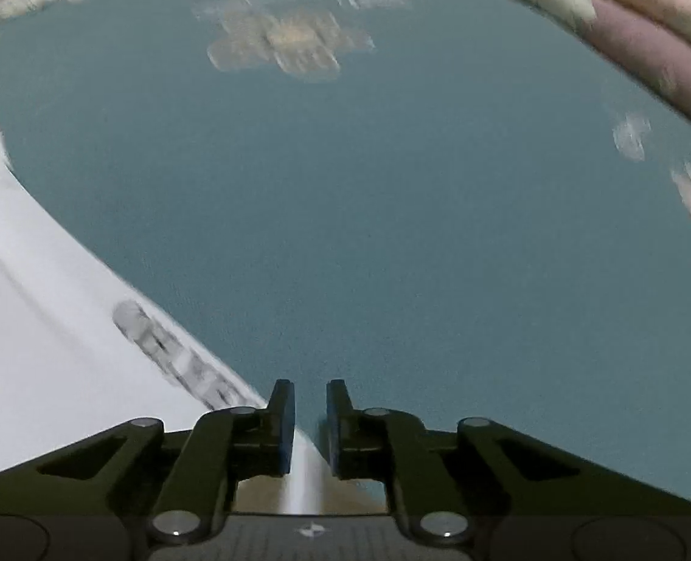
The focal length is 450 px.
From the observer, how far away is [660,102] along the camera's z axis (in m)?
0.48

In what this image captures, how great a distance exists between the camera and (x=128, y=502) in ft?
0.20

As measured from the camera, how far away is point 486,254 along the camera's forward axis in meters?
0.24

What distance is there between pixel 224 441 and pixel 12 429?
0.423ft

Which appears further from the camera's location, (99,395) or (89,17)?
(89,17)

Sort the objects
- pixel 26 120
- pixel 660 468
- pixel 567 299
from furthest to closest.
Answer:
pixel 26 120 → pixel 567 299 → pixel 660 468

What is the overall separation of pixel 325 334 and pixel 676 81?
2.145ft

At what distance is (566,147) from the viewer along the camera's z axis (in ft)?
1.09

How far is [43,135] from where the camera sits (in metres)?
0.27

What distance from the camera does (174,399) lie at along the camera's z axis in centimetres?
16.6

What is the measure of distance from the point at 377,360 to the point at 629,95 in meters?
0.52

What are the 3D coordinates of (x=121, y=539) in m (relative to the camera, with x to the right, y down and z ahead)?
(-0.029, 0.034, 0.046)

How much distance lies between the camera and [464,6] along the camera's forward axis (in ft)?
1.84

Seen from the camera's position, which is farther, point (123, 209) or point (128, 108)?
point (128, 108)

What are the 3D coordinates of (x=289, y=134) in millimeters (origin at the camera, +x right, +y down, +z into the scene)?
(-37, -98, 288)

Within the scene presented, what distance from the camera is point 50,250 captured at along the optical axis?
0.20m

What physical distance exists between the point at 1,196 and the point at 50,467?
241 mm

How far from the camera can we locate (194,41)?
1.246 ft

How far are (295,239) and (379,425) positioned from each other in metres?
0.14

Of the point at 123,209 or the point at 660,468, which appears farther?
the point at 123,209

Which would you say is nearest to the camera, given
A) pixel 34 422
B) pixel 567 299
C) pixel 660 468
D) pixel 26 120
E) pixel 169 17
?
pixel 34 422

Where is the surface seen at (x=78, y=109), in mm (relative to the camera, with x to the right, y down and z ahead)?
(-207, -137, 292)

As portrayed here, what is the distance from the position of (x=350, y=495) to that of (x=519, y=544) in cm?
10.6
